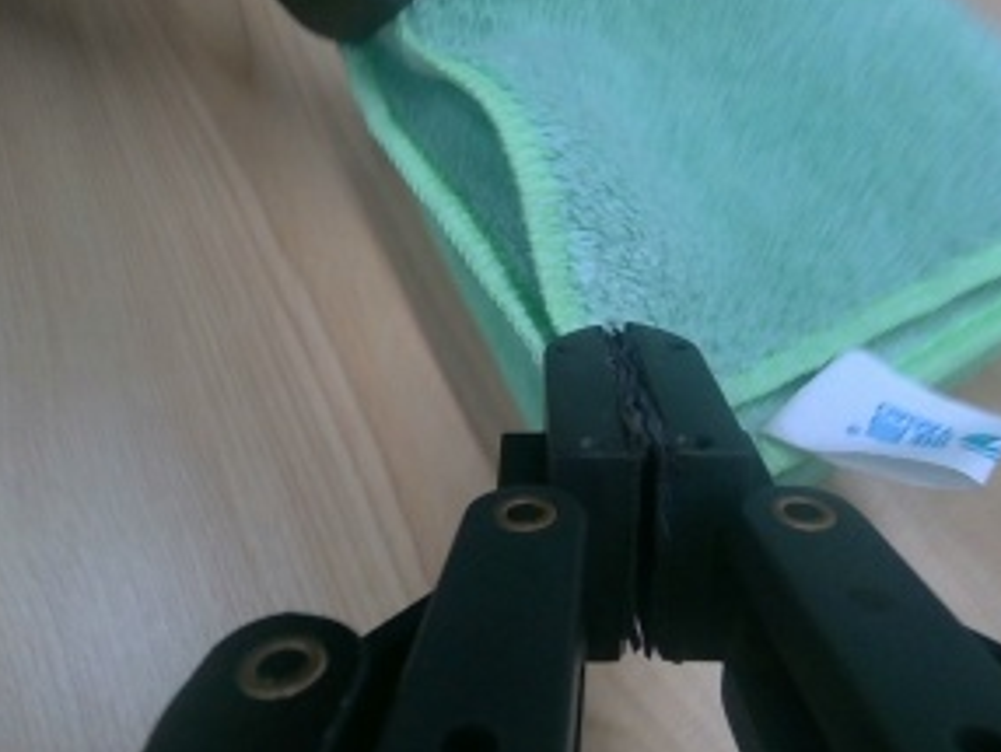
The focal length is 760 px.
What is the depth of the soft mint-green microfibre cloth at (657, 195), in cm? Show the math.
True size: about 13.4 cm
Edges: (470, 297), (982, 21)
Size in pixels = sqrt((982 - 470)^2 + (297 - 21)^2) = 582 px
Depth = focal length * true size / size in pixels = 760 * 13.4 / 582 = 17.5 cm
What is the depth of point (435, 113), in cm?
16.4
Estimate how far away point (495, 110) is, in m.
0.155
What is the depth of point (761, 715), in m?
0.067
